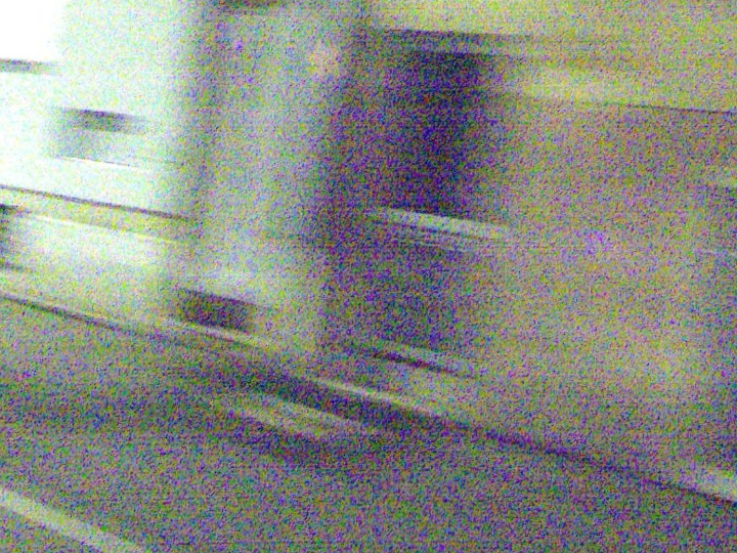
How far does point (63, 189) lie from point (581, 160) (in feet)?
13.8

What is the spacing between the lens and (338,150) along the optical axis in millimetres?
6603

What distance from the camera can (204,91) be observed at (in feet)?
24.0

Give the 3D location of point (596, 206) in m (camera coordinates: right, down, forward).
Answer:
(1.28, -0.38, 5.61)

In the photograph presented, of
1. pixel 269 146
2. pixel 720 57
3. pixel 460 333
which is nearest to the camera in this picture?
pixel 720 57

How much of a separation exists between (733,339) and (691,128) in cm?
109

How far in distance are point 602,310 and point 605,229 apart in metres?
0.43

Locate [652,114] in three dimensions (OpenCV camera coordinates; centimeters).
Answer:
(157, -85, 543)

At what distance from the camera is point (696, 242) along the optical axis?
5.34m

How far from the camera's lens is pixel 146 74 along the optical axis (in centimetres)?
743

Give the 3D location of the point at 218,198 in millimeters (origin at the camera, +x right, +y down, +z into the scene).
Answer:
(-1079, -552, 7332)

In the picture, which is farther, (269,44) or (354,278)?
(269,44)

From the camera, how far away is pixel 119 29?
7.61 metres

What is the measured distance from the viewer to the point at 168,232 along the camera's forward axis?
7440 mm

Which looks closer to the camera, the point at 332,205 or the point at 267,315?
the point at 332,205

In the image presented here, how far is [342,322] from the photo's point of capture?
6.62 metres

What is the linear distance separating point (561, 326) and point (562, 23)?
5.59ft

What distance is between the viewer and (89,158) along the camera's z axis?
7873mm

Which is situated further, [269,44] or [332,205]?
[269,44]

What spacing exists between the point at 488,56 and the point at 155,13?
263 centimetres

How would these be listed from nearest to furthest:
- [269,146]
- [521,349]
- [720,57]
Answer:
[720,57]
[521,349]
[269,146]

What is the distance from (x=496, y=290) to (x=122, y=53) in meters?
3.51

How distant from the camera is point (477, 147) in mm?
6318
